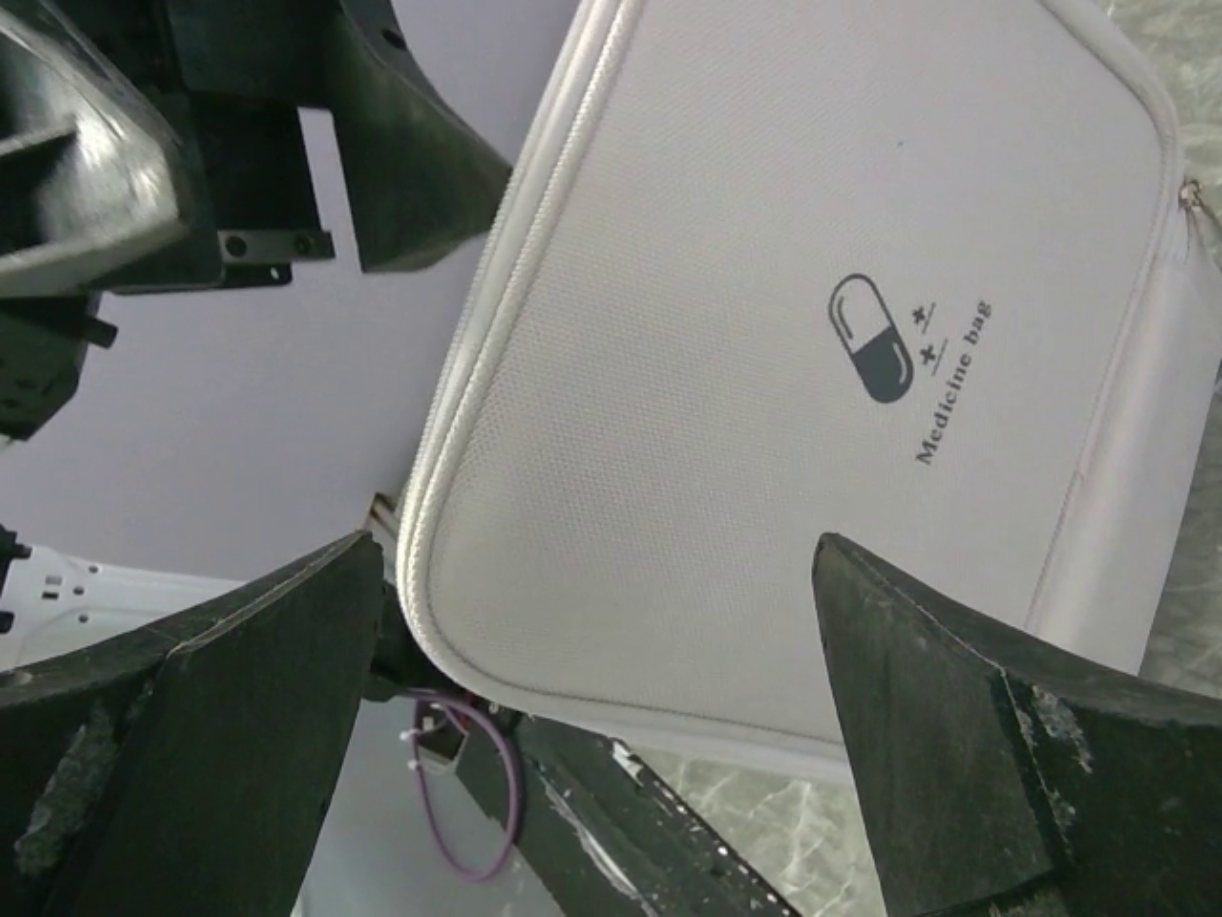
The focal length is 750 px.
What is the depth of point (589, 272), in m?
0.174
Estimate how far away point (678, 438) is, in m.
0.187
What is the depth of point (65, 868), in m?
0.068
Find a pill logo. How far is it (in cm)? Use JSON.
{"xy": [867, 333], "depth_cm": 21.1}
